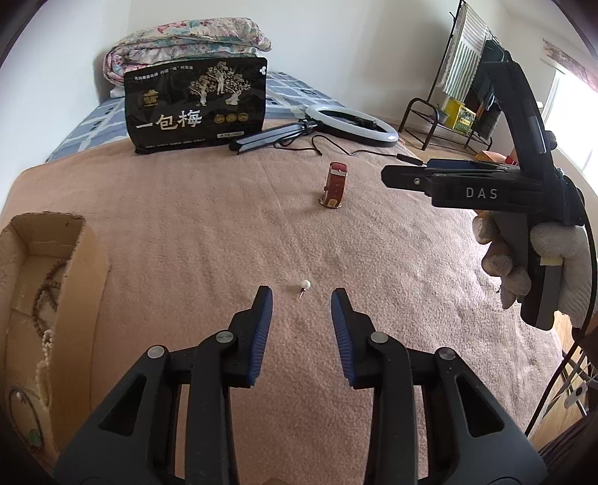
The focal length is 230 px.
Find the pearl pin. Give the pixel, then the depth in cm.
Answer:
(305, 286), 20.1 cm

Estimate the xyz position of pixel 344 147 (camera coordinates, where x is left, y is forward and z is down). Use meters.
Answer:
(-0.091, 0.435, -0.177)

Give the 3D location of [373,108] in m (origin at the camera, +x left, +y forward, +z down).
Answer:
(-0.655, 1.740, -1.126)

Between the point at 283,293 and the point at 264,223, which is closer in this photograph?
the point at 283,293

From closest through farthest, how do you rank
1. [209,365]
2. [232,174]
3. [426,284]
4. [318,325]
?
1. [209,365]
2. [318,325]
3. [426,284]
4. [232,174]

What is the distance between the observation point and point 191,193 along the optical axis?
26.2 cm

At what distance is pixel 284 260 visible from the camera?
0.221m

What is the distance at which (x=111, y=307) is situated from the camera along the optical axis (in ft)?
0.476

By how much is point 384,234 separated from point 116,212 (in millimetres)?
337

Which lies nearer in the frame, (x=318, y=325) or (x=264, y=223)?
(x=318, y=325)

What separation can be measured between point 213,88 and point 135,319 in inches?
12.98

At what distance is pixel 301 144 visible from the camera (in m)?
0.407

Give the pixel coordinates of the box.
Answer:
[52, 298]

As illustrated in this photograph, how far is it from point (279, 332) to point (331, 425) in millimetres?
87

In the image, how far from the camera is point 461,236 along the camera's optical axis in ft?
1.018

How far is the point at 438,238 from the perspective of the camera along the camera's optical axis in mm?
291

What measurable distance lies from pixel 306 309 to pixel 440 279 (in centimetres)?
17.2

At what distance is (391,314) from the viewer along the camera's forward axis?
0.198m

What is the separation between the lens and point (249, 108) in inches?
12.91
